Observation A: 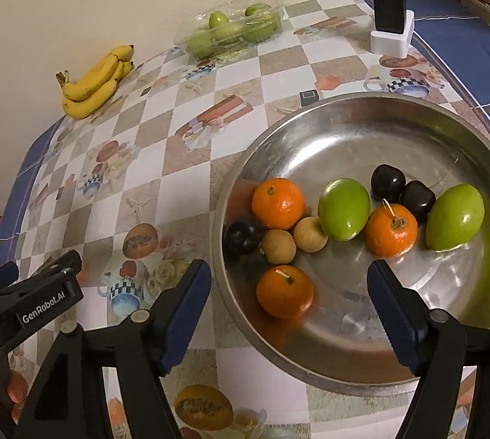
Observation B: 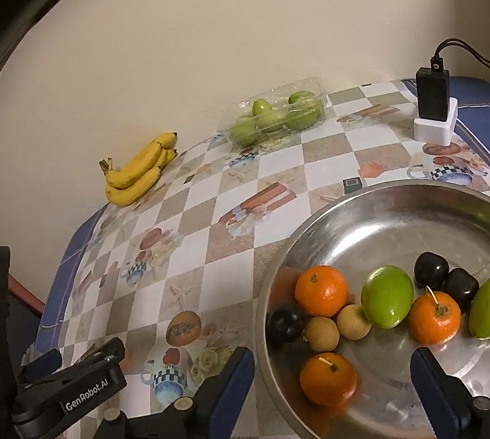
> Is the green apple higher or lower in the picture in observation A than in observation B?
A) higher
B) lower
A)
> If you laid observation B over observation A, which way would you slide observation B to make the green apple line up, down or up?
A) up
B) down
A)
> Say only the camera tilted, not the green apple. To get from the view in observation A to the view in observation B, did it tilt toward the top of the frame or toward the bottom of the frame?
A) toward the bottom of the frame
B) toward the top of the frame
B)
